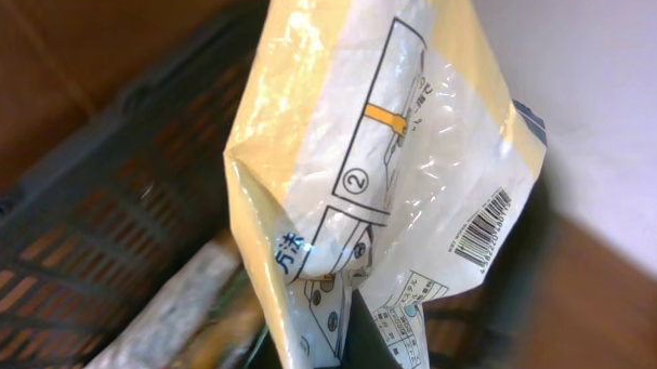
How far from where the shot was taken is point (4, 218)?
0.191m

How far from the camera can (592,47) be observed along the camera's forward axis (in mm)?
419

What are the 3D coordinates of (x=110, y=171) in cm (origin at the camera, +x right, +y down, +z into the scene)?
(-14.9, -0.9, 23.8)

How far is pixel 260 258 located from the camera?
8.3 centimetres

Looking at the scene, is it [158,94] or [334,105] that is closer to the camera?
[334,105]

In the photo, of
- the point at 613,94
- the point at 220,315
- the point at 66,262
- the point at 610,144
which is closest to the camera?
the point at 66,262

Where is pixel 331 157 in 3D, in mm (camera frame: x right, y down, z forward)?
(1, -7, 92)

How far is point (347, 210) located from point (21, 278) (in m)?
0.253

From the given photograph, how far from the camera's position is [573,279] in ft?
1.801

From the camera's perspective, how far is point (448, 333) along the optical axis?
48.5cm

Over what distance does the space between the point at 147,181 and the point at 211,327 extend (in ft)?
0.586

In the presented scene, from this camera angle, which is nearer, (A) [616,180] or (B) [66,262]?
(B) [66,262]

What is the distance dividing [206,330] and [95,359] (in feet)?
0.388

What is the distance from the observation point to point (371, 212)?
0.324ft

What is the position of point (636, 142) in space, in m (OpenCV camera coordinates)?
(0.408, -0.056, 0.460)

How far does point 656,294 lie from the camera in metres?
0.561

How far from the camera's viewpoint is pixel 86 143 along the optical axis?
209mm

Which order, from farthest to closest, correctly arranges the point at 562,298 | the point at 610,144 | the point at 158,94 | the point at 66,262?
1. the point at 562,298
2. the point at 610,144
3. the point at 66,262
4. the point at 158,94

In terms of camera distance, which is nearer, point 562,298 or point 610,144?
point 610,144

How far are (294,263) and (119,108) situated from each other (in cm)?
19.0

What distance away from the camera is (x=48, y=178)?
0.199m

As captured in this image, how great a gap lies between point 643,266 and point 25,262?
2.637ft
